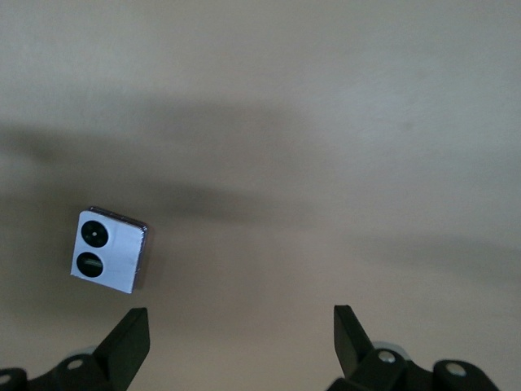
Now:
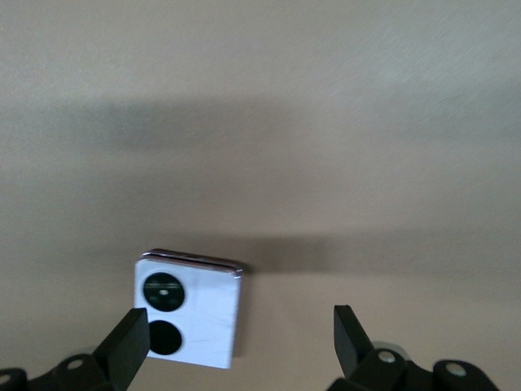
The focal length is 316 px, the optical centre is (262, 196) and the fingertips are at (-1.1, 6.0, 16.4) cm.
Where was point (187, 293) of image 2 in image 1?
[109, 238]
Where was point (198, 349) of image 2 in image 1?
[112, 276]
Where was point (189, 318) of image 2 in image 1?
[108, 254]
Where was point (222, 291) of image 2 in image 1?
[132, 240]
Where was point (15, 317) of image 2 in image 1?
out of view
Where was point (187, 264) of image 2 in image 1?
[113, 218]
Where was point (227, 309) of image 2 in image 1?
[133, 252]
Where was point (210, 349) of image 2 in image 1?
[120, 277]
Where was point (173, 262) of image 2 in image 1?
[104, 215]
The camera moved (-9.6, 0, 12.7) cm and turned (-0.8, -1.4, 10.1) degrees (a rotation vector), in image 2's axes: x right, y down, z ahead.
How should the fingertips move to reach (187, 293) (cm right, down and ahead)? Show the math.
Match in image 1: (109, 238)
Lens distortion: small
Without the rotation = (109, 238) rotated by (0.8, 1.4, -10.1) degrees = (128, 258)
Disparity in x = 128 - 187 = -59 px
Pixels from centre = 128 - 262 = -134 px
Depth = (focal length * move right - pixels from centre * move ahead) / disparity = (316 * (-9.6) - (-134) * 12.7) / (-59) = (-3033.6 - (-1701.8)) / (-59) = -1331.8 / (-59) = 22.6 cm
Right of the camera = (x - centre x) * depth / focal length = (187 - 262) * 22.6 / 316 = -5.4 cm
Down from the camera = (y - centre y) * depth / focal length = (293 - 196) * 22.6 / 316 = 6.9 cm
From the fingertips = (right, down, depth) - fingertips = (-5.4, 6.9, 22.6) - (-1.1, 6.0, 16.4) = (-4.3, 0.9, 6.2) cm
Between the fingers? no
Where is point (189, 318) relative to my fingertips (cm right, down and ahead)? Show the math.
Match in image 1: (108, 254)
Lens distortion: small
Without the rotation = (108, 254) rotated by (0.8, 1.4, -10.1) degrees = (130, 274)
Disparity in x = 130 - 189 = -59 px
Pixels from centre = 130 - 262 = -132 px
Depth = (focal length * move right - pixels from centre * move ahead) / disparity = (316 * (-9.6) - (-132) * 12.7) / (-59) = (-3033.6 - (-1676.4)) / (-59) = -1357.2 / (-59) = 23.0 cm
Right of the camera = (x - centre x) * depth / focal length = (189 - 262) * 23.0 / 316 = -5.3 cm
Down from the camera = (y - centre y) * depth / focal length = (318 - 196) * 23.0 / 316 = 8.9 cm
From the fingertips = (right, down, depth) - fingertips = (-5.3, 8.9, 23.0) - (-1.1, 6.0, 16.4) = (-4.2, 2.9, 6.6) cm
Between the fingers? no
